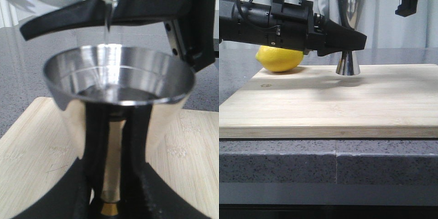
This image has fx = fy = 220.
**Question:** If I'm looking through this camera, how far away is pixel (3, 72)?
**Answer:** 17.4 inches.

**Question:** Between pixel (28, 87) and pixel (133, 79), which is at greater depth?
**Answer:** Pixel (28, 87).

**Question:** Which has the lower depth value, the thin stream at pixel (108, 27) or pixel (181, 142)?
**Answer:** The thin stream at pixel (108, 27).

**Question:** Please compute the straight-line distance between the thin stream at pixel (108, 27) and pixel (133, 79).
**Answer:** 1.0 inches.

**Question:** Say the depth of pixel (176, 134).
**Answer:** 10.2 inches.

**Question:** is pixel (180, 63) closer than 7 inches to the camera
(Y/N)
**Answer:** Y.

**Question:** Is pixel (27, 183) nearer than 5 inches to the camera or not? (Y/N)
**Answer:** N.

**Question:** Find the real distance, not the image one, between pixel (181, 142) and pixel (176, 134).
**Answer:** 0.6 inches.

